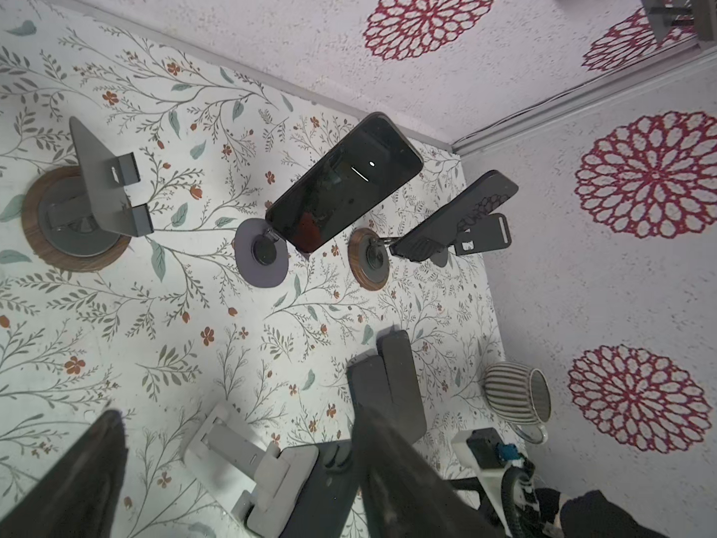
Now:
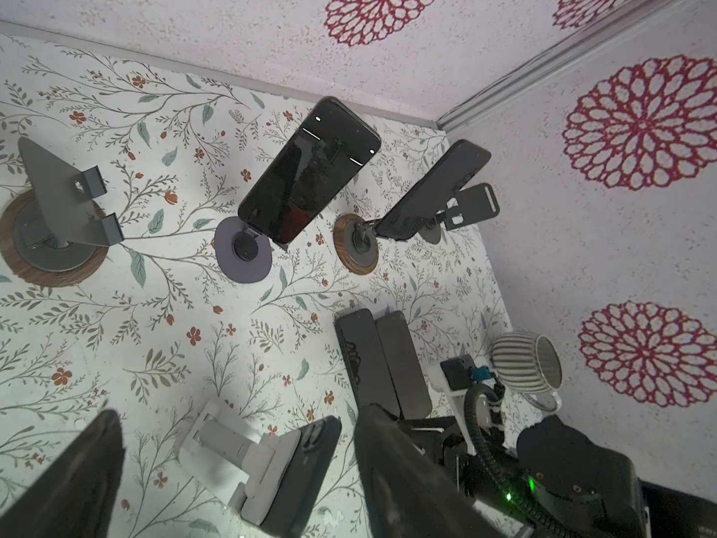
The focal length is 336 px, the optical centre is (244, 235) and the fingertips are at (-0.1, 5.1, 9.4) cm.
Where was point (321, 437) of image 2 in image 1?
[349, 461]
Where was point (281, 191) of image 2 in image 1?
[301, 198]
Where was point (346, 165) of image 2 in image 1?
[385, 182]
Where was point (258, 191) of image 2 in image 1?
[288, 197]
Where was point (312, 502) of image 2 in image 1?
[339, 530]
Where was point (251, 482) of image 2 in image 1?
[261, 494]
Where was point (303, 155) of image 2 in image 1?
[340, 167]
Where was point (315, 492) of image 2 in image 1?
[343, 521]
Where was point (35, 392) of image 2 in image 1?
[47, 379]
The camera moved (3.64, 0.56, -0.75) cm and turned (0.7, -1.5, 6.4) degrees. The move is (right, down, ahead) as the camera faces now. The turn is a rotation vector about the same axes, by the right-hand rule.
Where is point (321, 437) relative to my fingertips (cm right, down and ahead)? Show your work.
Same point in image 1: (349, 461)
Lens distortion: small
With the camera's turn undone = (349, 461) rotated by (-0.7, 1.5, -6.4) degrees = (385, 455)
Shift in x = 385 - 321 = 64 px
Pixels from centre = 385 - 244 = 141 px
Depth = (focal length * move right - pixels from centre * move ahead) / shift = (336 * 3.64 - 141 * (-0.75)) / 64 = (1223.04 - (-105.75)) / 64 = 1328.79 / 64 = 20.8 cm
Right of the camera ≈ 4.9 cm
Down from the camera ≈ 11.7 cm
Offset = (right, down, depth) - fingertips = (4.9, 11.7, 20.8) - (-0.1, 5.1, 9.4) = (5.0, 6.6, 11.4) cm
Between the fingers? no
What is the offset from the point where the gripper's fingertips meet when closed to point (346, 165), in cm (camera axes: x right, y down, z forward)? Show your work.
Same point in image 1: (385, 182)
Lens distortion: small
With the camera's turn undone = (385, 182) rotated by (-0.7, 1.5, -6.4) degrees = (388, 170)
Shift in x = 388 - 346 = 42 px
Pixels from centre = 388 - 244 = 144 px
Depth = (focal length * move right - pixels from centre * move ahead) / shift = (336 * 3.64 - 144 * (-0.75)) / 42 = (1223.04 - (-108)) / 42 = 1331.04 / 42 = 31.7 cm
Right of the camera ≈ 9.8 cm
Down from the camera ≈ -6.3 cm
Offset = (right, down, depth) - fingertips = (9.8, -6.3, 31.7) - (-0.1, 5.1, 9.4) = (9.9, -11.4, 22.3) cm
Between the fingers? no
